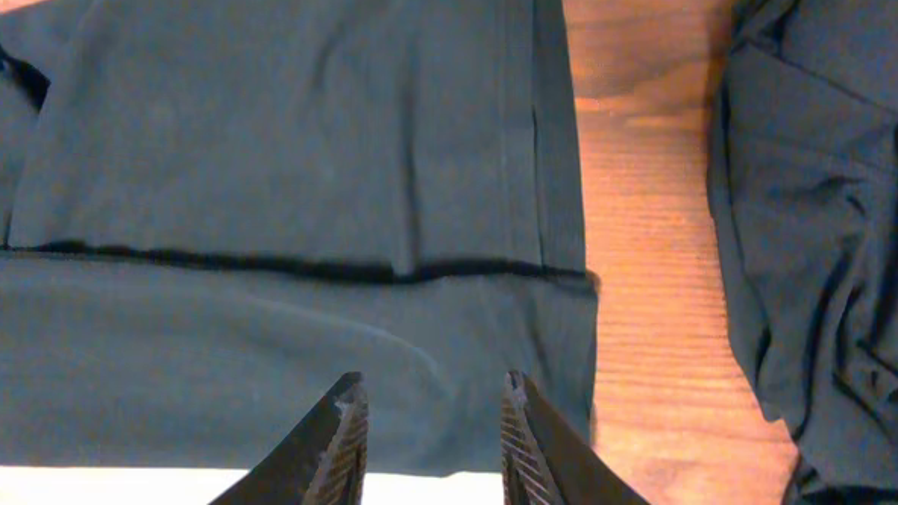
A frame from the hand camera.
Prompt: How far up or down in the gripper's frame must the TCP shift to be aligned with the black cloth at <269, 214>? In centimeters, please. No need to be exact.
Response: 4 centimeters down

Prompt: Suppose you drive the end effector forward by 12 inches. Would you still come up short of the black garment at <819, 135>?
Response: No

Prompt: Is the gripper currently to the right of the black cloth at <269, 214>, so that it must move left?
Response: Yes

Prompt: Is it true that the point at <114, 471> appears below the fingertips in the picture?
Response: Yes

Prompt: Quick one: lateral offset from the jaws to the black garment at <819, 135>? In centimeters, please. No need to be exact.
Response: 18 centimeters to the right

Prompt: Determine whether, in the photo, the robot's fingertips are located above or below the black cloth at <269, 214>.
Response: Below

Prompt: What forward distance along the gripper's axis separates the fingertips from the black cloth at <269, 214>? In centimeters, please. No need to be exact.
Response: 19 centimeters

